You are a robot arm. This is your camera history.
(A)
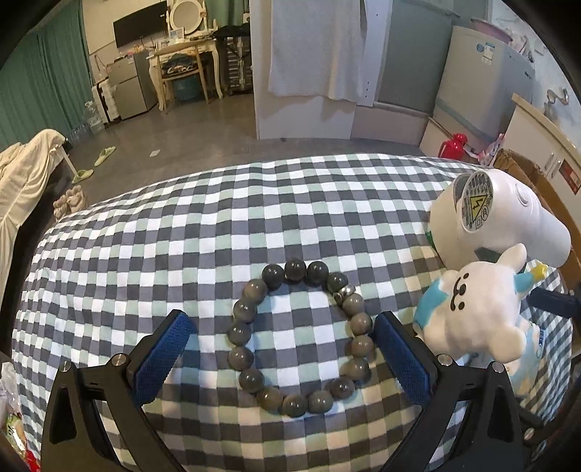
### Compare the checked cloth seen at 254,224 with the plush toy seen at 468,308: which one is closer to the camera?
the plush toy

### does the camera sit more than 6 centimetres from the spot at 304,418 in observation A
yes

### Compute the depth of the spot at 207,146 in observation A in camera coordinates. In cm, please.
approximately 125.1 centimetres

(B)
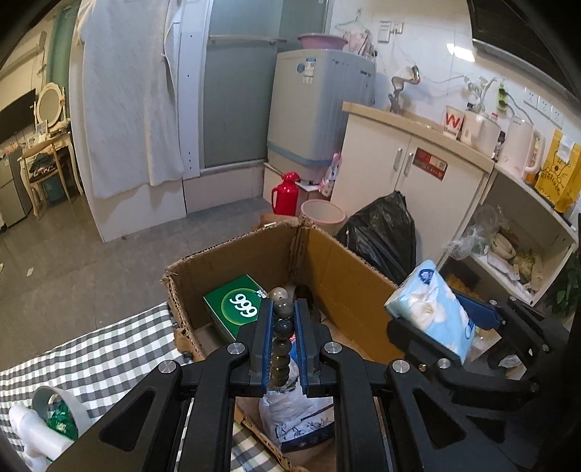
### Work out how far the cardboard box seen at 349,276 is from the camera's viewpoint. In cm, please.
approximately 30.5 centimetres

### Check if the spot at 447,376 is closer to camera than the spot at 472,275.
yes

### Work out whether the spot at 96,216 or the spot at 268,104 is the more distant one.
the spot at 268,104

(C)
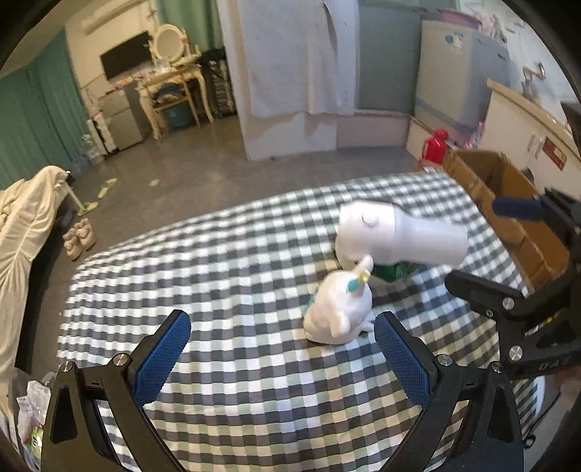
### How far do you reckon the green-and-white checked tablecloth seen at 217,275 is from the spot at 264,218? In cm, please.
approximately 7.8 centimetres

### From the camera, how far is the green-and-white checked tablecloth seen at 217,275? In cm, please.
approximately 20.4 centimetres

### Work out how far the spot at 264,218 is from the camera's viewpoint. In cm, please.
approximately 23.6 centimetres

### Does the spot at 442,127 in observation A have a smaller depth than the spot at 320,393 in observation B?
no

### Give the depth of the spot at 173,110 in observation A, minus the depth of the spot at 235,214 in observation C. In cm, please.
154.1 centimetres

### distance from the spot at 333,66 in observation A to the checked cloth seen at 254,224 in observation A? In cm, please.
approximately 121.6 centimetres

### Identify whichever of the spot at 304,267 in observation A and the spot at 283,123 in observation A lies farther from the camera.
the spot at 283,123 in observation A

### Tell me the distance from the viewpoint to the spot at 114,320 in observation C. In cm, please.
approximately 18.1 centimetres

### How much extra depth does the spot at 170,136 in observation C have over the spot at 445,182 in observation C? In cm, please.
approximately 176.3 centimetres

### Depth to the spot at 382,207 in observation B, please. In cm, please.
approximately 83.8 centimetres

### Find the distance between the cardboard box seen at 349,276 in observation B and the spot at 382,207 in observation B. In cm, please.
approximately 65.2 centimetres

